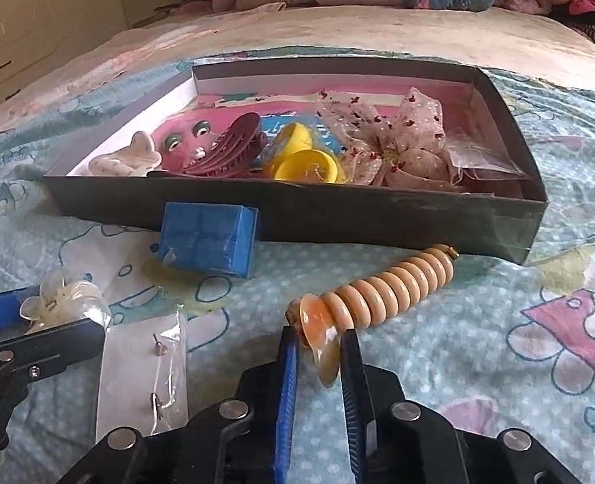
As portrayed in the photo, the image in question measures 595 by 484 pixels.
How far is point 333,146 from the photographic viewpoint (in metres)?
0.206

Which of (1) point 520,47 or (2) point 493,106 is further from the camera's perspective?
(1) point 520,47

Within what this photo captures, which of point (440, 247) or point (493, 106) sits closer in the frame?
point (440, 247)

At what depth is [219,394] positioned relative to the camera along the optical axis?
0.412ft

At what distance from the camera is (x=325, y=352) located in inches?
4.45

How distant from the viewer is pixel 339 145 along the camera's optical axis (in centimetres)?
20.7

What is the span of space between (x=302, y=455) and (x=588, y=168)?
0.267 metres

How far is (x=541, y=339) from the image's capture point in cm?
11.8

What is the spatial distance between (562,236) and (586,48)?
34.39 inches

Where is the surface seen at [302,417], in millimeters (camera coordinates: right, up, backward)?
(1, -62, -118)

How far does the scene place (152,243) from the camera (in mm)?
188

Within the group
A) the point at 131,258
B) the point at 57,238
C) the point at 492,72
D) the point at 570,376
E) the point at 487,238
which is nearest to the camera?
the point at 570,376

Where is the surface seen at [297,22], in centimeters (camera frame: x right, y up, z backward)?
(-0.6, 51.4, -74.6)

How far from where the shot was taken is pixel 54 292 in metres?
0.144

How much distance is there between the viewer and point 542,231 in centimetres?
16.7

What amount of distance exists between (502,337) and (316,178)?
0.390 feet

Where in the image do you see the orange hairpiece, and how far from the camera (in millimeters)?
[375, 300], 124 millimeters

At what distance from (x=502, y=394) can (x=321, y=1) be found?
1.277m
